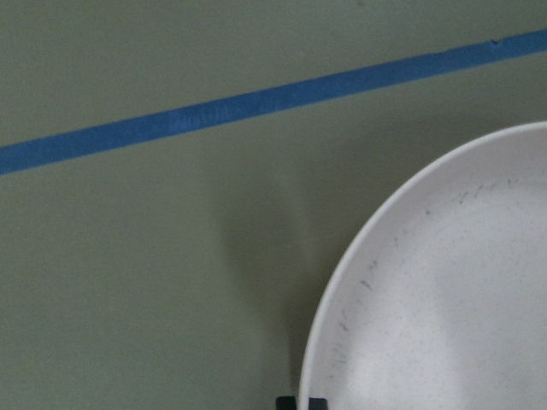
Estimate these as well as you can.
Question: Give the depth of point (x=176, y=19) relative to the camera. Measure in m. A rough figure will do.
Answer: Maybe 0.16m.

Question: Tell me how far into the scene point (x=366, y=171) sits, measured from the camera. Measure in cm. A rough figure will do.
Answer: Roughly 17cm.

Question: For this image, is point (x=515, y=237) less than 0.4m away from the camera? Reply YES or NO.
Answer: YES

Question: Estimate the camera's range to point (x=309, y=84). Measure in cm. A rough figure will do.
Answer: Close to 17cm.

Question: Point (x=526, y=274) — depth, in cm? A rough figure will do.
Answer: 18cm from the camera.

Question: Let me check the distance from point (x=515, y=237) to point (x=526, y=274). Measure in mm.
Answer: Best guess: 17mm.

